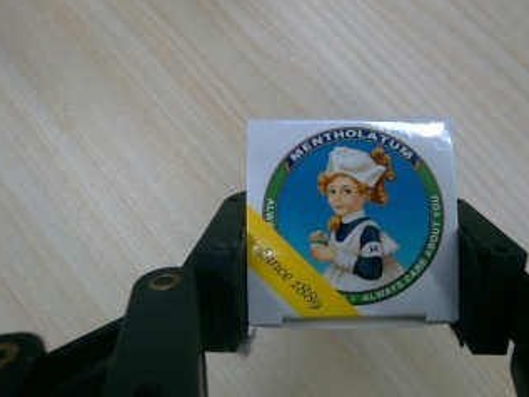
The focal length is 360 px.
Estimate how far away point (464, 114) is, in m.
0.202
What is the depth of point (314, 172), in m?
0.083
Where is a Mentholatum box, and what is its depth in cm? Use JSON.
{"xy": [352, 207], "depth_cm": 8.1}
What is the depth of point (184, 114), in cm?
19.7
